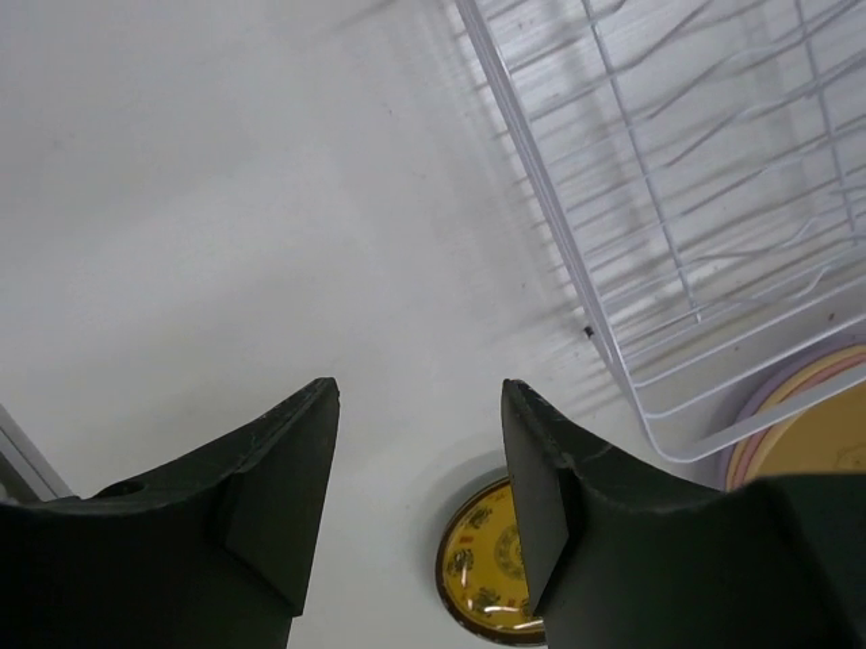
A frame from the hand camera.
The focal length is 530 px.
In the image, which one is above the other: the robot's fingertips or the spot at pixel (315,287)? The spot at pixel (315,287).
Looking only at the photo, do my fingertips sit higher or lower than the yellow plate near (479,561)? Higher.
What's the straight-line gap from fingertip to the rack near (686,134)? 27.3 centimeters.
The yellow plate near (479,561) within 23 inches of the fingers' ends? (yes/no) Yes.
